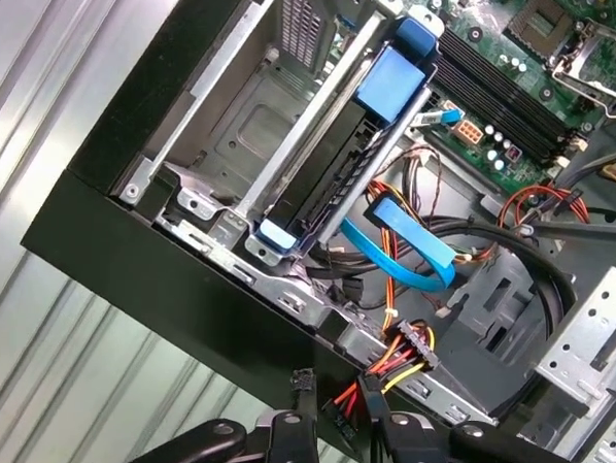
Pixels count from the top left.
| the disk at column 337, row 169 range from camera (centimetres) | 18.5 |
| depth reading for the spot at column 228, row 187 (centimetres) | 33.1 |
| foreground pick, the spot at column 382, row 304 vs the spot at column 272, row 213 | spot at column 272, row 213 |
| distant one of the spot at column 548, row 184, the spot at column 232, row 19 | spot at column 548, row 184 |
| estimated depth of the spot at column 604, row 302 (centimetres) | 19.0 |
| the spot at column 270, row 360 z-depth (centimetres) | 17.0 |
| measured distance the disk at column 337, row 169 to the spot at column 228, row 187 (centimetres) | 16.5 |
